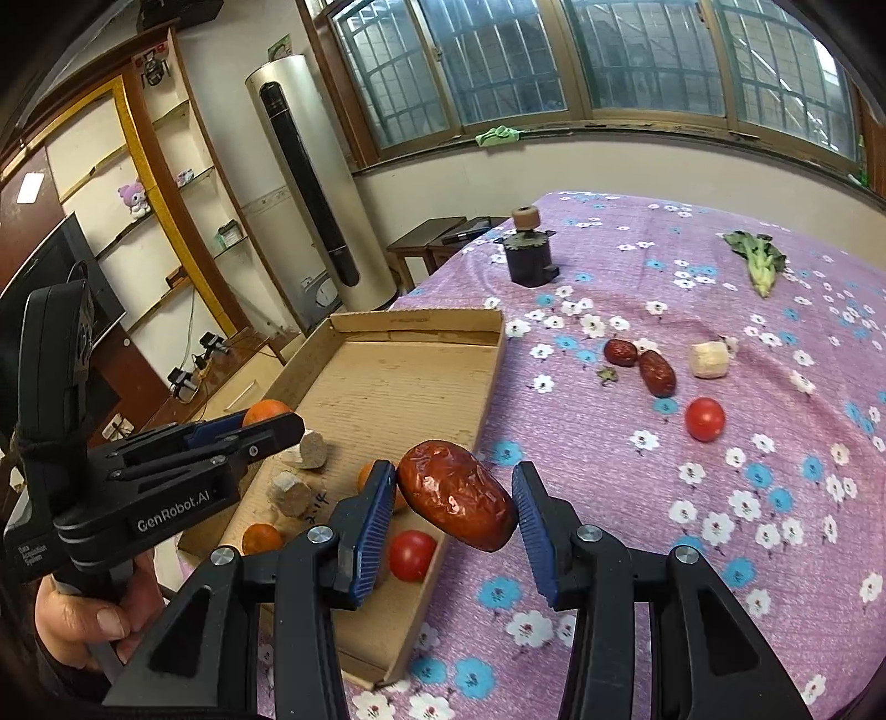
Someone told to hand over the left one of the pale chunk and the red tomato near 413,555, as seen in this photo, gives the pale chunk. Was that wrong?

yes

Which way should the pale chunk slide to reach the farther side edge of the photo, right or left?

left

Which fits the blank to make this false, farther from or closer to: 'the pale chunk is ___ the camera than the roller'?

farther from

